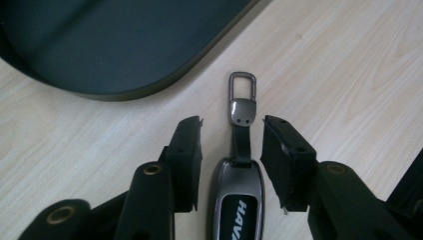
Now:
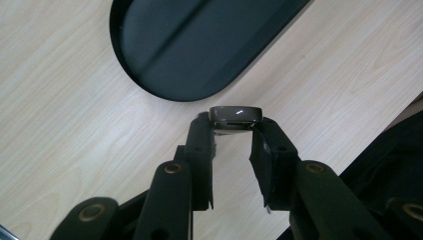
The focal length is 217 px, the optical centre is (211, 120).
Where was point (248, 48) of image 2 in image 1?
[218, 21]
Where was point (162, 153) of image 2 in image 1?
[69, 195]
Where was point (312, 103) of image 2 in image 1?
[320, 104]
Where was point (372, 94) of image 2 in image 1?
[401, 91]
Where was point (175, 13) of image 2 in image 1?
out of view
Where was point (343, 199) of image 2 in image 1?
on the gripper
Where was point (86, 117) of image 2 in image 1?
out of view
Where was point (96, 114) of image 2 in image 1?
out of view
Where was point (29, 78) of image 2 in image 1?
out of view
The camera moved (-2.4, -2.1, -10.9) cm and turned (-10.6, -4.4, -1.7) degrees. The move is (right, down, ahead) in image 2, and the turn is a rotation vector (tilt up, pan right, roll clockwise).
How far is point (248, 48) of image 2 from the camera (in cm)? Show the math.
Match in image 1: (218, 21)
Lens distortion: small
With the camera's turn undone = (218, 21) rotated by (10.6, 4.4, 1.7) degrees = (240, -33)
Shift in y = -33 − 48 = -81 px
Pixels from centre = -33 − 120 = -153 px
Depth = (focal length × move down − pixels from centre × move ahead) ÷ shift = (217 × (-2.1) − (-153) × (-10.9)) ÷ (-81) = (-455.7 − 1667.7) ÷ (-81) = -2123.4 ÷ (-81) = 26.2 cm
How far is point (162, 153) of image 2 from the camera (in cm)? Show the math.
Match in image 1: (69, 195)
Lens distortion: small
With the camera's turn undone = (69, 195) rotated by (10.6, 4.4, 1.7) degrees = (96, 146)
Shift in x = 96 − 162 = -66 px
Pixels from centre = 96 − 211 = -115 px
Depth = (focal length × move right − pixels from centre × move ahead) ÷ shift = (217 × (-2.4) − (-115) × (-10.9)) ÷ (-66) = (-520.8 − 1253.5) ÷ (-66) = -1774.3 ÷ (-66) = 26.9 cm
